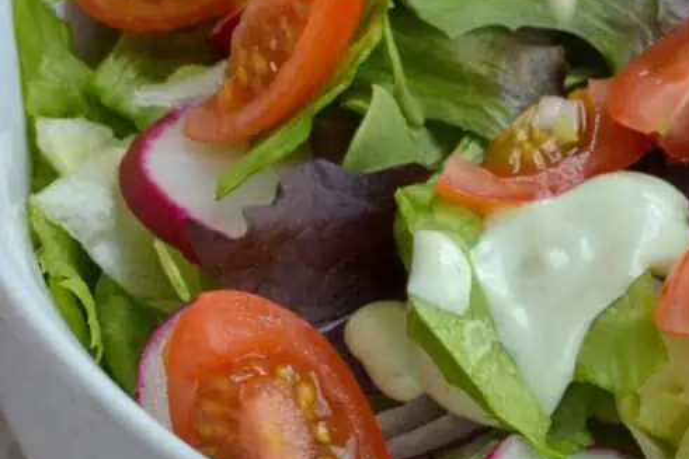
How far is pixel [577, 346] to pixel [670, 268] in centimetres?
Around 2.0 centimeters

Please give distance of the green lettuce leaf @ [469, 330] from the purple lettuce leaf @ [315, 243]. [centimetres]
Around 3.5 centimeters

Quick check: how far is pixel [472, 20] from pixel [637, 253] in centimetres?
Around 6.1 centimeters

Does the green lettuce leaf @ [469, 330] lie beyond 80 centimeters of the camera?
No

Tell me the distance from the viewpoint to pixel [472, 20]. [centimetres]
Around 45.3 centimeters

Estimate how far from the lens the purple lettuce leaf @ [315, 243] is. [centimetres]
Around 42.5 centimeters

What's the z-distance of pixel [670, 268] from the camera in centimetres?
Around 41.7 centimeters

